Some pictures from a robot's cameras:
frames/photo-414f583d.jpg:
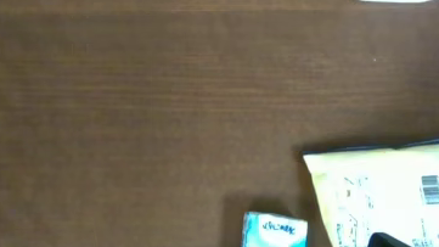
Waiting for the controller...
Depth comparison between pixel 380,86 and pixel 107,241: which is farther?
pixel 380,86
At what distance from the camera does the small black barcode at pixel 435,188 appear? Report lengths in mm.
roughly 373 millimetres
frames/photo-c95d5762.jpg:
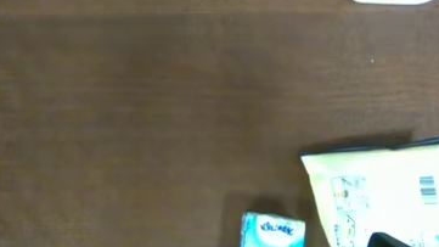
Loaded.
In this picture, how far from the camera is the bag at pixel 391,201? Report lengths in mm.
roughly 369 millimetres
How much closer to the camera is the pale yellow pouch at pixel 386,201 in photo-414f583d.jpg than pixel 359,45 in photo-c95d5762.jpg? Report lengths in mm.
61 millimetres
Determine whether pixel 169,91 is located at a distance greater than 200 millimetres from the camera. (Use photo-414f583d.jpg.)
yes
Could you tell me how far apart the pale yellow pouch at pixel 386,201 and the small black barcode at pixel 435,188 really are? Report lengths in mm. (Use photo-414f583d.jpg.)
roughly 47 millimetres
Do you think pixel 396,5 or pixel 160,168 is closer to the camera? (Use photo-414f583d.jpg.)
pixel 160,168
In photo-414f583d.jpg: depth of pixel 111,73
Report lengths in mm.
roughly 385 millimetres
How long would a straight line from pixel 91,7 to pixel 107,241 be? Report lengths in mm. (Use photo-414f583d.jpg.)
roughly 233 millimetres
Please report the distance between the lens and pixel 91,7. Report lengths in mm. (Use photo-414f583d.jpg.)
roughly 393 millimetres
